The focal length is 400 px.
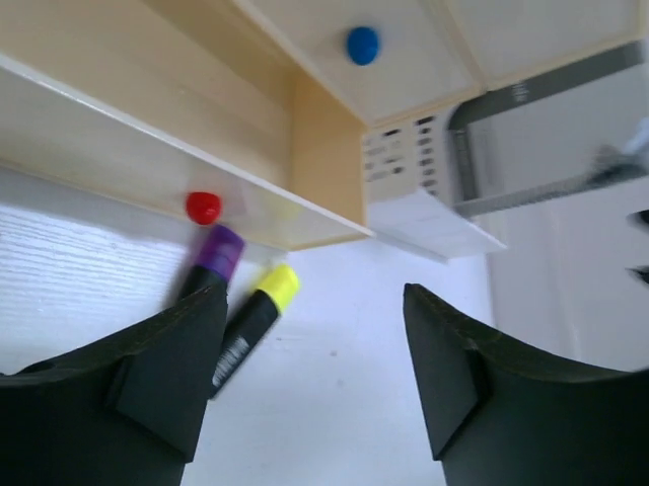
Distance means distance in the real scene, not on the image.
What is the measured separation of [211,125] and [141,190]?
0.301 feet

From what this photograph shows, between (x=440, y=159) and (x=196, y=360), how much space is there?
36.0cm

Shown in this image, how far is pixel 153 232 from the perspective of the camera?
22.4 cm

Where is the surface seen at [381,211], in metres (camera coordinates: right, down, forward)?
(0.052, -0.036, 0.380)

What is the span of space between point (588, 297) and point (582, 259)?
71mm

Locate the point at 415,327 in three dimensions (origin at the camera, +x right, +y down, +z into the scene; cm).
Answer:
(2.9, 2.6, 12.9)

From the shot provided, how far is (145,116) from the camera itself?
231mm

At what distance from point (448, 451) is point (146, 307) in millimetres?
175

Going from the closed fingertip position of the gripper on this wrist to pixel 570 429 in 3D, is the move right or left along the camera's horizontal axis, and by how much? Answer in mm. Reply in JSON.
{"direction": "right", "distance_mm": 38}

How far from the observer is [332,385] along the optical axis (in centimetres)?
33.6

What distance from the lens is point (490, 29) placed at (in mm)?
206

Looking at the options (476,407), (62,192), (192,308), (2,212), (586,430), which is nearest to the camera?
(586,430)

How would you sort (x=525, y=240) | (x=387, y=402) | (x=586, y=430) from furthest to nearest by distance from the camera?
(x=525, y=240), (x=387, y=402), (x=586, y=430)

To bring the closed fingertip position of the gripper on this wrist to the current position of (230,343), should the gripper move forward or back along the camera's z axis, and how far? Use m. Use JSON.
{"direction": "forward", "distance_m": 0.092}

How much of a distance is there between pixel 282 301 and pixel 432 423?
0.595ft

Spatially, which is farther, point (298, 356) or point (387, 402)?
point (387, 402)

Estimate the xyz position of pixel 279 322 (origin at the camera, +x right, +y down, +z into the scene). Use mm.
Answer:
(-36, 55, 296)

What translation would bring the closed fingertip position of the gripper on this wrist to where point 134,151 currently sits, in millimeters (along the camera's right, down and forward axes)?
(-73, -56, 12)

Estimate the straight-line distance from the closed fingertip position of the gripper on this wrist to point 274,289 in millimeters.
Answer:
132

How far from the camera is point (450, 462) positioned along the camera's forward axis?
0.094 m

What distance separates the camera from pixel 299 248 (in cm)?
30.8

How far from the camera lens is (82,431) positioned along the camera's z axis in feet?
0.213

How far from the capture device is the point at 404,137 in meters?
0.349

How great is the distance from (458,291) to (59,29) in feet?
1.990

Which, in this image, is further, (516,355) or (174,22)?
(174,22)

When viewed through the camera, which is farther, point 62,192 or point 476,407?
point 62,192

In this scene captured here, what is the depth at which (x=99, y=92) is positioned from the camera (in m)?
0.211
